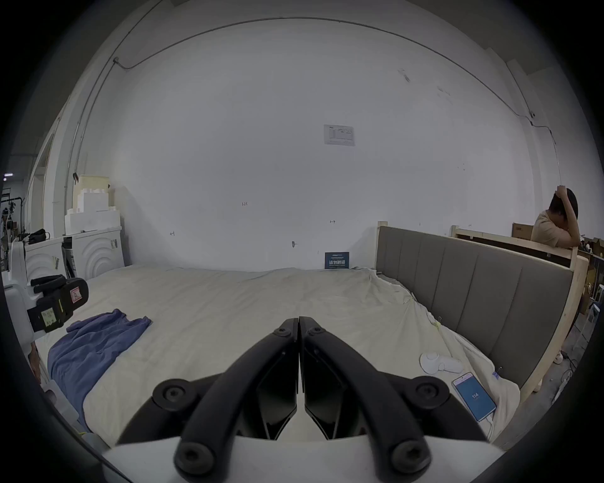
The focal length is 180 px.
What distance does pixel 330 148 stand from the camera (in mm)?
1144

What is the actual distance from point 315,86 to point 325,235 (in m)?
1.188

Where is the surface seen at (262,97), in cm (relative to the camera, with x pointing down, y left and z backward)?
(-110.1, 30.4, -105.6)

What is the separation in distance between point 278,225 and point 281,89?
42.75 inches

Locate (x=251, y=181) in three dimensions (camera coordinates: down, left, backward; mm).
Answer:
(-420, 351, -1160)

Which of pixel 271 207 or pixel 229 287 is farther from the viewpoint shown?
pixel 271 207

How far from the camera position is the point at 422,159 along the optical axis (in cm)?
116.6

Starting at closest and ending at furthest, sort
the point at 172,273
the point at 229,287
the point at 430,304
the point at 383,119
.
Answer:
the point at 430,304 → the point at 229,287 → the point at 172,273 → the point at 383,119

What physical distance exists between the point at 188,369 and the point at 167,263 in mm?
1225

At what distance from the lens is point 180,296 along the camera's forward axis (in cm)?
71.1

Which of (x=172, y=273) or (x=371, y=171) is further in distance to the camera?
(x=371, y=171)

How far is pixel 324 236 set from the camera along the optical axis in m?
1.234

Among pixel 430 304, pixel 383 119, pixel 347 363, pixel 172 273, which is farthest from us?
pixel 383 119

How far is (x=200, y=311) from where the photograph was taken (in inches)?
23.85

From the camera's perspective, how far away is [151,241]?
3.892ft

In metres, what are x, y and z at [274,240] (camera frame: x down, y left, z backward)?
(-0.011, 0.194, -1.224)

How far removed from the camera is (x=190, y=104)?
1.023 metres

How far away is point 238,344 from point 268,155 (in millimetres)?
1137

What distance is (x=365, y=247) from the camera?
1.255m

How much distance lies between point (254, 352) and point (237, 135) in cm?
139.7

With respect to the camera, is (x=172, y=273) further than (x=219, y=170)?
No

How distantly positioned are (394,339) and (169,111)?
7.083ft

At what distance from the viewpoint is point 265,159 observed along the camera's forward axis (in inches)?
44.90
